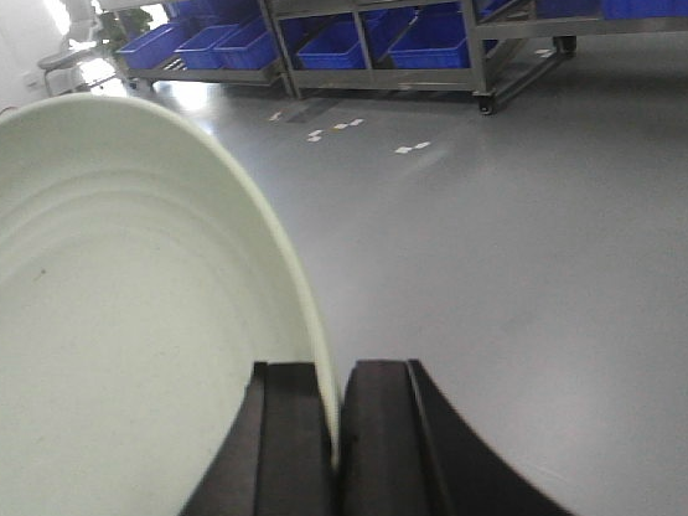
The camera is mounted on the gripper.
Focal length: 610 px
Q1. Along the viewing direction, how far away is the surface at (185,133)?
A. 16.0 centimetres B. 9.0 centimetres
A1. A. 16.0 centimetres

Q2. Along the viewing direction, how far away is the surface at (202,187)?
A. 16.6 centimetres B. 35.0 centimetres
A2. A. 16.6 centimetres

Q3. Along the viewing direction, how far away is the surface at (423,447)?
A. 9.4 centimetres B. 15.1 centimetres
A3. A. 9.4 centimetres

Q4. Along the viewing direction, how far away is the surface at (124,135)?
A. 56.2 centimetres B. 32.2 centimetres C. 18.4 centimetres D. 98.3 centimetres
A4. C. 18.4 centimetres

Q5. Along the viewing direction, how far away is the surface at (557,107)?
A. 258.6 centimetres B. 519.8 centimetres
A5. A. 258.6 centimetres

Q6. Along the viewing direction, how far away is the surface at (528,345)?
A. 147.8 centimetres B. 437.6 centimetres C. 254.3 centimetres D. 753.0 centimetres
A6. A. 147.8 centimetres

